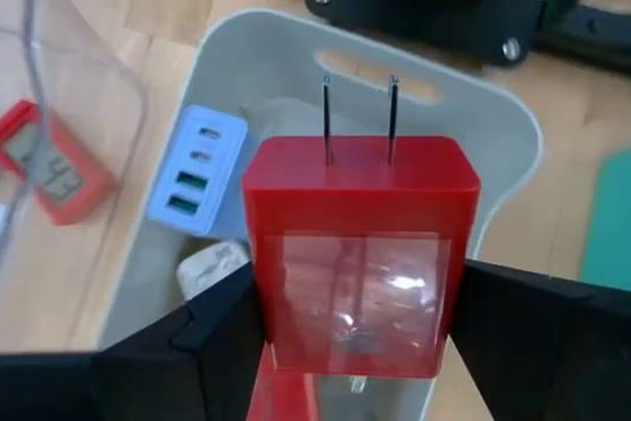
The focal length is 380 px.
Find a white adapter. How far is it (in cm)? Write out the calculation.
Location: (207, 142)
Endpoints: (175, 227), (218, 112)
Apparent size = √((218 − 175)² + (227 − 112)²) = 123 px
True size ≈ 4.6 cm
Depth = focal length × true size / apparent size = 380 × 4.6 / 123 = 14.2 cm
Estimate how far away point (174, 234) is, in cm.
18.2
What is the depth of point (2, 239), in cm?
21.7
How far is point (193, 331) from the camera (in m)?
0.063
